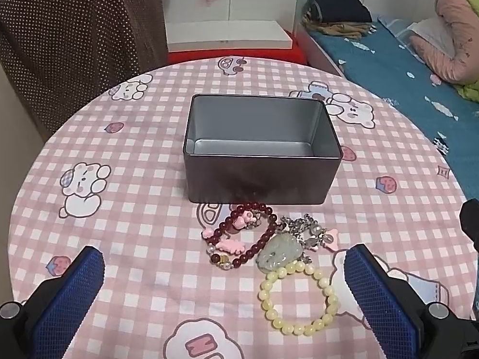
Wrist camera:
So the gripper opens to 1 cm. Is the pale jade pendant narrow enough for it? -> no
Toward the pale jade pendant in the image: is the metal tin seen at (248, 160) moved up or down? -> down
